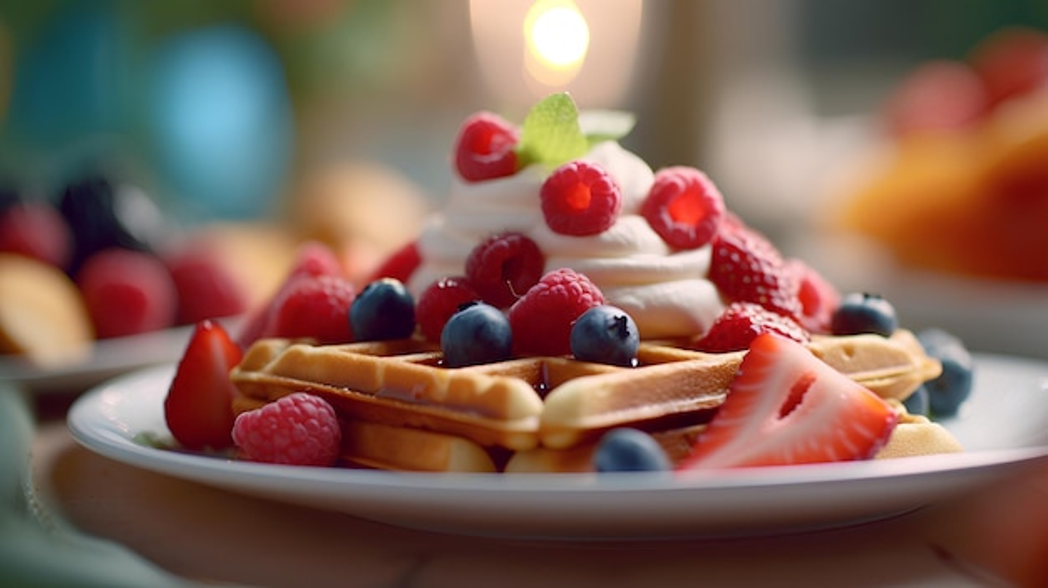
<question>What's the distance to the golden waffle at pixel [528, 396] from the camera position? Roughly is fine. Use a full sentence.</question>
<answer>The golden waffle at pixel [528, 396] lies at roughly 36 cm from the camera.</answer>
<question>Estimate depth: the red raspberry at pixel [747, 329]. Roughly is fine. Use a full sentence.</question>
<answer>The red raspberry at pixel [747, 329] lies at roughly 41 cm from the camera.</answer>
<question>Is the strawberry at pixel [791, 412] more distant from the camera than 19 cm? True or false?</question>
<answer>true</answer>
